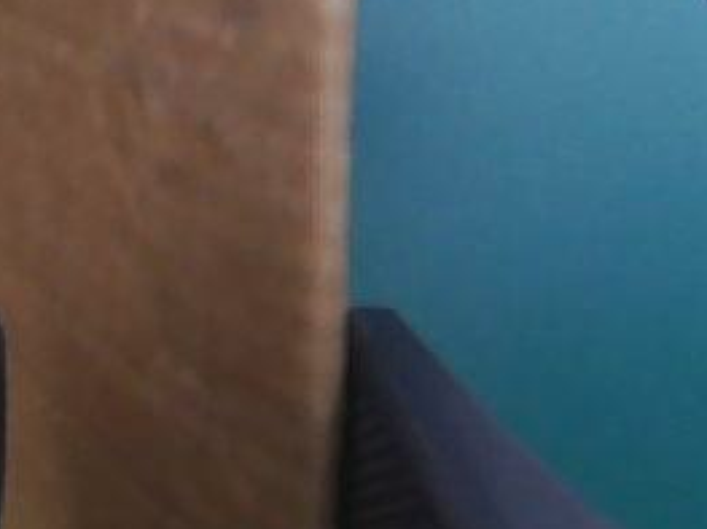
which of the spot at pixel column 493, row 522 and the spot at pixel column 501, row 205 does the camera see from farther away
the spot at pixel column 501, row 205

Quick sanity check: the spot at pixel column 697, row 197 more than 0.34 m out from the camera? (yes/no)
no

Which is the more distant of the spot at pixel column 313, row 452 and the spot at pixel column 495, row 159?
the spot at pixel column 495, row 159

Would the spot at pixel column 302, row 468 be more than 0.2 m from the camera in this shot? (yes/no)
no

